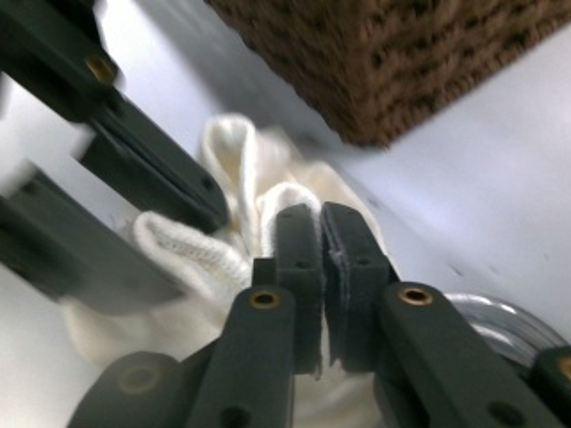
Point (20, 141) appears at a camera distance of 19.6 cm.
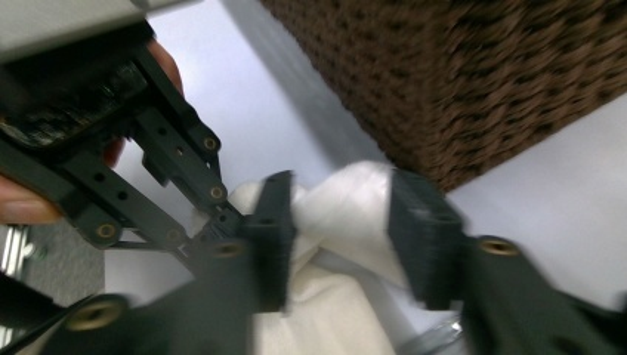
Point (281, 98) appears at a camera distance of 24.1 cm.
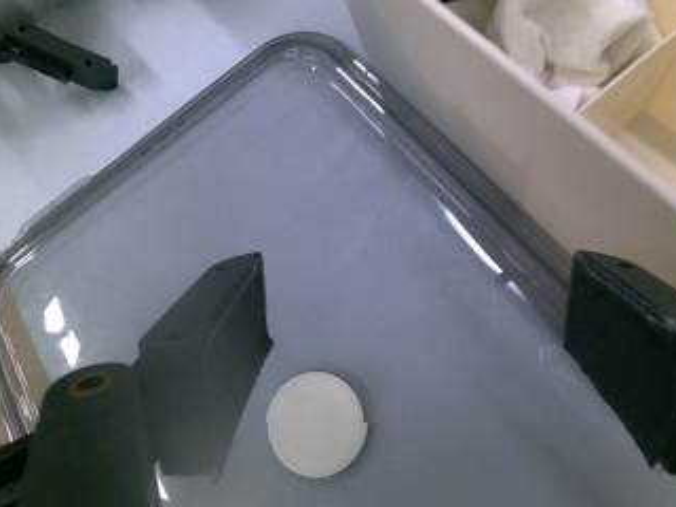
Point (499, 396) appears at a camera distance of 14.9 cm.
